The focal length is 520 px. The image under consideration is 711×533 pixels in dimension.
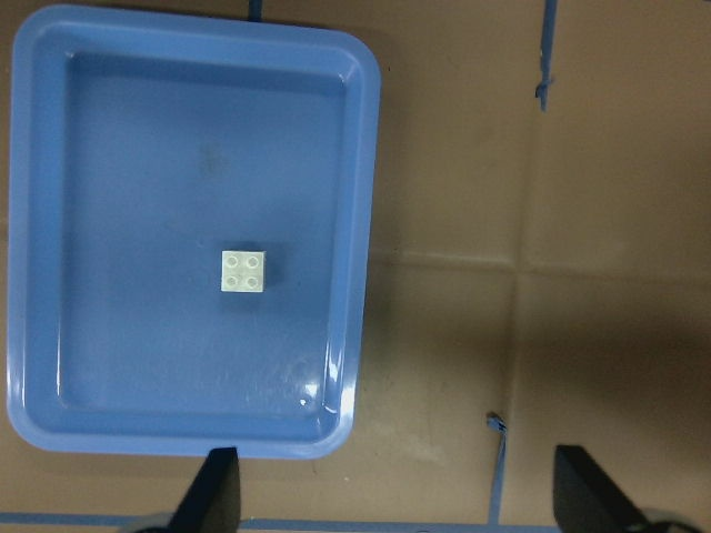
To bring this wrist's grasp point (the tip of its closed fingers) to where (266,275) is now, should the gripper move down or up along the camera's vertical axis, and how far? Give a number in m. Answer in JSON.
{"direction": "up", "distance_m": 0.051}

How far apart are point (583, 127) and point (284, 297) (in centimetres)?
29.4

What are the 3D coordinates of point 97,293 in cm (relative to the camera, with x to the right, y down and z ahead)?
(-21.2, 2.0, 41.8)

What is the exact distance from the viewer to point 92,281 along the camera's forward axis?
1.365ft

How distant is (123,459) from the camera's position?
43.4cm

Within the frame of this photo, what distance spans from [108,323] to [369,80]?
0.286m

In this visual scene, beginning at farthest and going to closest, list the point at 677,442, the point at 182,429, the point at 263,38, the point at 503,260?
1. the point at 677,442
2. the point at 503,260
3. the point at 182,429
4. the point at 263,38

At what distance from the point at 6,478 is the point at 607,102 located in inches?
23.57

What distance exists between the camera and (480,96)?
0.431 m

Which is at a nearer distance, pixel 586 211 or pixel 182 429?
pixel 182 429

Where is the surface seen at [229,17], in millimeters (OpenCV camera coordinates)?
(-102, -199, 407)

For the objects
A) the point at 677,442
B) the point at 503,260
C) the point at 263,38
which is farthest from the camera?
the point at 677,442

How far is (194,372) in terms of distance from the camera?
43.2cm

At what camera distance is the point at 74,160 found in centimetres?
40.6

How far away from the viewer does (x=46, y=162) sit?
0.390 m

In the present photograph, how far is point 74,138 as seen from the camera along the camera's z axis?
0.405m

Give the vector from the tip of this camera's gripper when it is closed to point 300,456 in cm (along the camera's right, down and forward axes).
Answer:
(-5.9, 9.4, 25.5)

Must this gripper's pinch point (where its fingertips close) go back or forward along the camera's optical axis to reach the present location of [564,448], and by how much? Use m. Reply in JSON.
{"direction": "back", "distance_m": 0.018}

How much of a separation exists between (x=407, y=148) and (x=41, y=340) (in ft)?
1.079

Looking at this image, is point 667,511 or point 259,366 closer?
point 259,366

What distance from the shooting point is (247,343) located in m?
0.433

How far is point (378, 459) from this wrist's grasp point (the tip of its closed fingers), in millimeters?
314

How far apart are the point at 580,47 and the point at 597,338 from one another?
252 mm

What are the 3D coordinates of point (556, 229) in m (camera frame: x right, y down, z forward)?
(0.172, -0.034, 0.449)

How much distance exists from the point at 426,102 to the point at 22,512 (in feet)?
1.584

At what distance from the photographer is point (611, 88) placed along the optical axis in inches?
17.34
